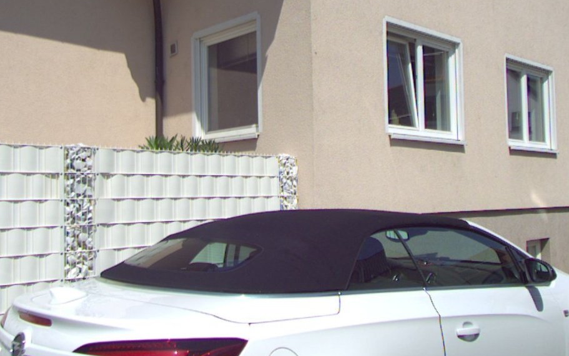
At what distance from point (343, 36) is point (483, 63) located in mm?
3244

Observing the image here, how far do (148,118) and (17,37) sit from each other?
6.67ft

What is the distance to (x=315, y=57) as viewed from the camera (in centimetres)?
662

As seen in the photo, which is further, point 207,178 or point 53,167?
point 207,178

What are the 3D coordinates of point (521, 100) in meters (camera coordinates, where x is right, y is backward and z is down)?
(3.78, -10.51, -1.21)

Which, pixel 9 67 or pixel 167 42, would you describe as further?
pixel 167 42

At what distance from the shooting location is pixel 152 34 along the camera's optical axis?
8451 millimetres

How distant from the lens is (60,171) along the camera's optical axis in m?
4.71

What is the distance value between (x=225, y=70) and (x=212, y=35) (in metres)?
3.21

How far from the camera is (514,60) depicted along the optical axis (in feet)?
33.7

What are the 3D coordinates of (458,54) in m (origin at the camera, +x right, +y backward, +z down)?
(2.38, -8.93, -1.66)

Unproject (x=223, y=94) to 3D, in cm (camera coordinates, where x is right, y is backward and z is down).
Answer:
(-96, -948, -124)

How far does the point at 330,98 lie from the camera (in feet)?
22.3

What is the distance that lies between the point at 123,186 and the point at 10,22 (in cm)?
321

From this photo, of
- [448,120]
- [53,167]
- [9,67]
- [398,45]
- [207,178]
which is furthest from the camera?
[448,120]

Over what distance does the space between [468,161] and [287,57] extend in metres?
3.42

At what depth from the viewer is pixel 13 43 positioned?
6.99m

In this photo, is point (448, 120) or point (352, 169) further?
point (448, 120)

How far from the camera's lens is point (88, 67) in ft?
25.3

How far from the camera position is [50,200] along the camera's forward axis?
464 centimetres

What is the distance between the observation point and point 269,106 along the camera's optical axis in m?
7.09

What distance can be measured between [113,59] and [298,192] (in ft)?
10.5

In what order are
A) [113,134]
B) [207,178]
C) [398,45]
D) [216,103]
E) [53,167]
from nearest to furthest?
[53,167] → [207,178] → [113,134] → [398,45] → [216,103]
